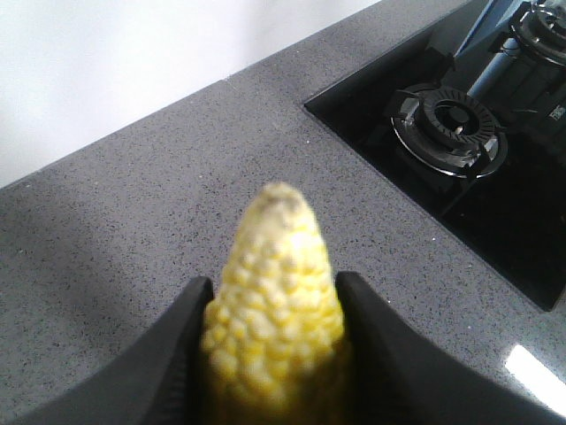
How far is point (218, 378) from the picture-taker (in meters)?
0.093

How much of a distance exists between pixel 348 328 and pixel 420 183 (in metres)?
0.505

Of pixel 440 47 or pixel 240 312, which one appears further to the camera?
pixel 440 47

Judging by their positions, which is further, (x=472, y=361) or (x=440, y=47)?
(x=440, y=47)

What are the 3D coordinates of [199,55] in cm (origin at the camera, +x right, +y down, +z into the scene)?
(-9.3, -17.5, 55.3)

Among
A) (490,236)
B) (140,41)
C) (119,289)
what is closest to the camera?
(119,289)

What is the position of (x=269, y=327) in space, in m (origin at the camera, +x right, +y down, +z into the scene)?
(-0.001, 0.028, 0.092)

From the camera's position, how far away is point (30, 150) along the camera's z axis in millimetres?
460

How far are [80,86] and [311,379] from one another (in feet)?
1.444

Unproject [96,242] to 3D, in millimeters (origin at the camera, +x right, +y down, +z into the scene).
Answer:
(-181, 50, 450)

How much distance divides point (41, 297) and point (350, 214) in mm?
341

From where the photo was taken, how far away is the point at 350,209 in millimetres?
534

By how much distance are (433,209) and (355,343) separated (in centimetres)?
49.2

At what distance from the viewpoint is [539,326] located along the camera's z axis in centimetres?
49.4

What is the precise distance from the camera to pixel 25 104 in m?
0.419

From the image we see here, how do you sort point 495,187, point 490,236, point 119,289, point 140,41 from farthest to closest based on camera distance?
point 495,187, point 490,236, point 140,41, point 119,289

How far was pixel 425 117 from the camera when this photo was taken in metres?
0.604

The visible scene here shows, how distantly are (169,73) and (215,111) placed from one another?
7.8 cm

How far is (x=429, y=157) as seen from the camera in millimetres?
593

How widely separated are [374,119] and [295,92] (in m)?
0.120

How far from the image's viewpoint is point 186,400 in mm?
88

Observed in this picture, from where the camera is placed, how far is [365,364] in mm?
92

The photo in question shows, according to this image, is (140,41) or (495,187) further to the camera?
(495,187)
